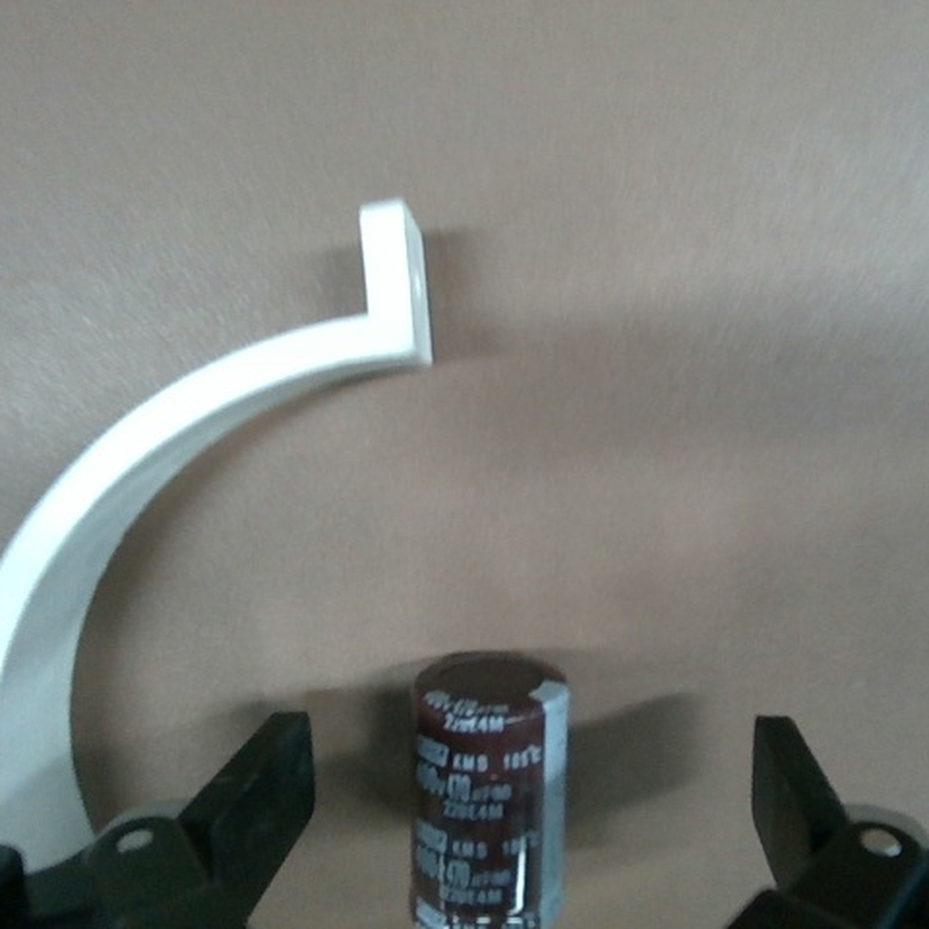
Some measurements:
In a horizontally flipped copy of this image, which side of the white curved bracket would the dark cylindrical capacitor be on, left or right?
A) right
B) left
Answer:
B)
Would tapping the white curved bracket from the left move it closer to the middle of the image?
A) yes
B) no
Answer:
A)
